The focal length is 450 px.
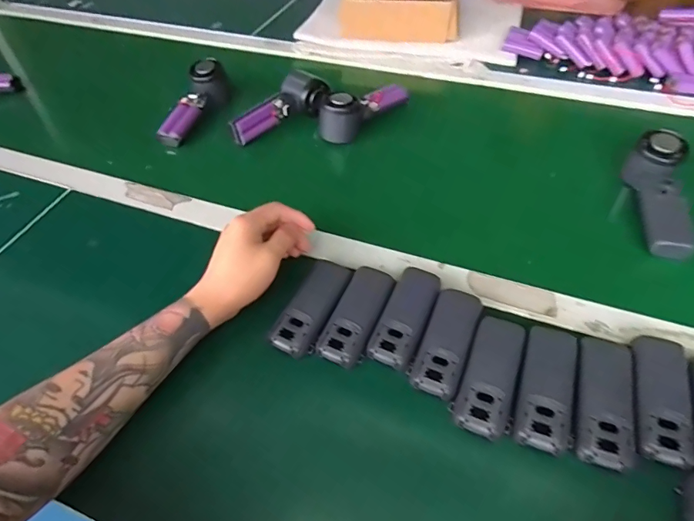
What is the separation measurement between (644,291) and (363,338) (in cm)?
41.3

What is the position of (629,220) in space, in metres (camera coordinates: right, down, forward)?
(0.369, -0.052, 0.605)

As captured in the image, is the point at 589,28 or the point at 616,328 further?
the point at 589,28

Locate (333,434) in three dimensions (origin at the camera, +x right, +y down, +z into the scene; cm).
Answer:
(-2.7, 34.9, 90.2)

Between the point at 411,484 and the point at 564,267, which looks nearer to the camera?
the point at 564,267

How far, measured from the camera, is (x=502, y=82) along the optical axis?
2.418ft

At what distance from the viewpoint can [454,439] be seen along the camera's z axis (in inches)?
35.17

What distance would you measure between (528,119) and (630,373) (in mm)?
656

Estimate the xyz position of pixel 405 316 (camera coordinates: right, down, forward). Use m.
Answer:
(0.055, 0.054, 0.433)

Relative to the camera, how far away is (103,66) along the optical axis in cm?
112.4

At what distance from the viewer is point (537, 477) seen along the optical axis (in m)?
0.826

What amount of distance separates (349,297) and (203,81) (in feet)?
1.491

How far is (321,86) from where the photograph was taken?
66.1cm

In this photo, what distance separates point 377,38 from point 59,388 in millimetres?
755

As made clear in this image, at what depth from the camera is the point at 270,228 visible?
0.454 m

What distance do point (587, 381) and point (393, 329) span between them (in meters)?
0.166

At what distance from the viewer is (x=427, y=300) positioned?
44.2 centimetres

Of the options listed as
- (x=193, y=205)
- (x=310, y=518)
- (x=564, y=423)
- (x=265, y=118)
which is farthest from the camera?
(x=310, y=518)

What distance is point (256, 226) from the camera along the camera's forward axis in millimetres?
439

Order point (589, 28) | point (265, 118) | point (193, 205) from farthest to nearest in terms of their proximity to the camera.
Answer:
point (589, 28) > point (265, 118) > point (193, 205)

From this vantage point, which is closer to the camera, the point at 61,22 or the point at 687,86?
the point at 687,86

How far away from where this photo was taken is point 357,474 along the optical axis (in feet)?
2.936

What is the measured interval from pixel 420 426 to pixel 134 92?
1.183 meters
